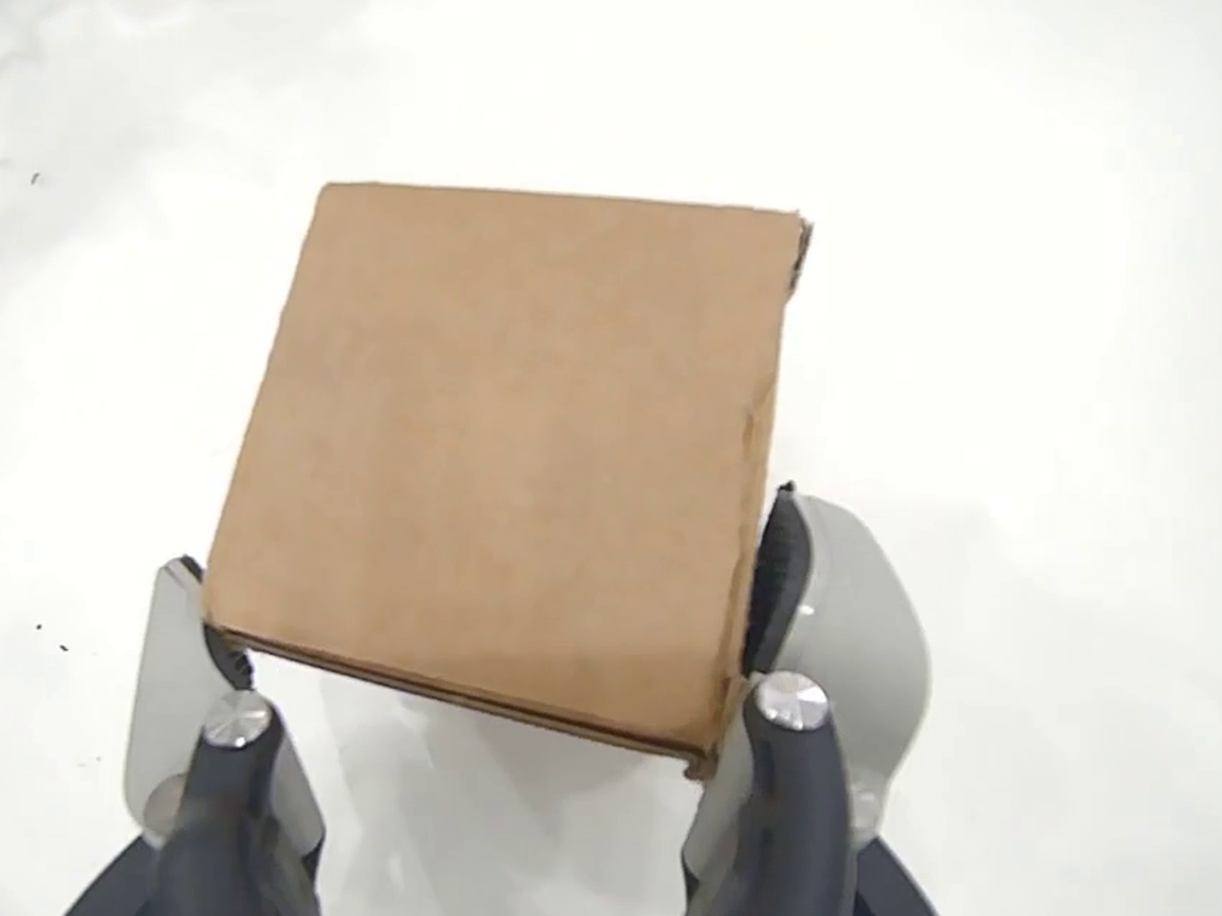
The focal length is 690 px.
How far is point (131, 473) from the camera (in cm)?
20.1
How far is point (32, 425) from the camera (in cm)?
21.0
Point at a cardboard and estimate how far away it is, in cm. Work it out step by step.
Location: (503, 470)
Edges: (252, 414), (764, 493)
Apparent size = √((764 - 252)² + (493 - 414)²) = 518 px
True size ≈ 7.7 cm
Depth = focal length · true size / apparent size = 690 · 7.7 / 518 = 10.3 cm
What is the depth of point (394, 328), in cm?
10.4
